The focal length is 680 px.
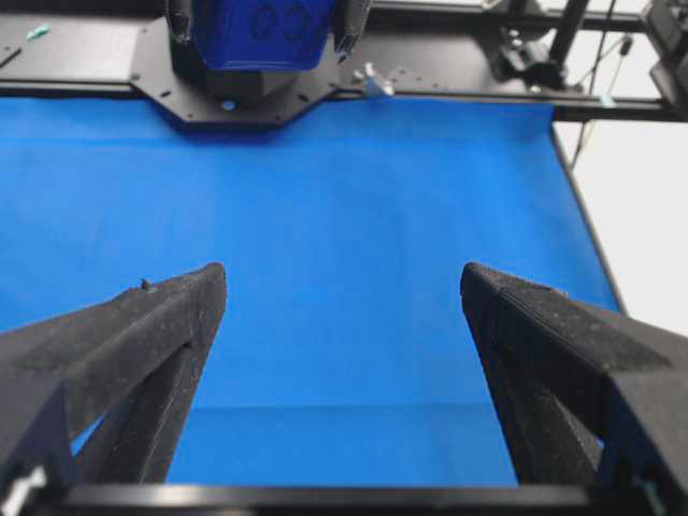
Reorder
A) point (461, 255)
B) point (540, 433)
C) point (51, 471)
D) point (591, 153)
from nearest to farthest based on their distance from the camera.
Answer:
point (51, 471) → point (540, 433) → point (461, 255) → point (591, 153)

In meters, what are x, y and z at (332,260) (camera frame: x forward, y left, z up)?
(0.560, 0.000, -0.006)

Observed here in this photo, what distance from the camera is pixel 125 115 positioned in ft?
2.087

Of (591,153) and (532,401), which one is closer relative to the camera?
(532,401)

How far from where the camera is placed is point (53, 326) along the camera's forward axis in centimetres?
11.4

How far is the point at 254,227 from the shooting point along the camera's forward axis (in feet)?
1.881

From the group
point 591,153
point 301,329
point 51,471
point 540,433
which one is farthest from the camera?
point 591,153

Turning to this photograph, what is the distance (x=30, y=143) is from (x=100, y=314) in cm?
55.1

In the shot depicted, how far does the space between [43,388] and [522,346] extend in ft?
0.259

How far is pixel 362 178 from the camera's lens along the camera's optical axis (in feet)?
2.035

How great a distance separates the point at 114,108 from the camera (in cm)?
64.0

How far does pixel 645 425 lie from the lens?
8.6cm

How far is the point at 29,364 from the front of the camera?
0.096 meters

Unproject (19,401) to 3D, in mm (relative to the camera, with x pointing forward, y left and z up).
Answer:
(90, 41, -20)

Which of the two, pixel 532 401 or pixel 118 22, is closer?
pixel 532 401

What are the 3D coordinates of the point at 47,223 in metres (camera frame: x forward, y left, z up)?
(0.556, 0.232, 0.024)

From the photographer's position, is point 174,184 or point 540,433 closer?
point 540,433

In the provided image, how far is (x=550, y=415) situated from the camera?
0.428ft

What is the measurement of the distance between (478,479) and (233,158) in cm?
34.4

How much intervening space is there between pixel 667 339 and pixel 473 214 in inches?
20.04

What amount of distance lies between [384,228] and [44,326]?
483 mm

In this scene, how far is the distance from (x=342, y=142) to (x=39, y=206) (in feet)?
0.895

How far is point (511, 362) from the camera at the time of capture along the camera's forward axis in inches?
5.47
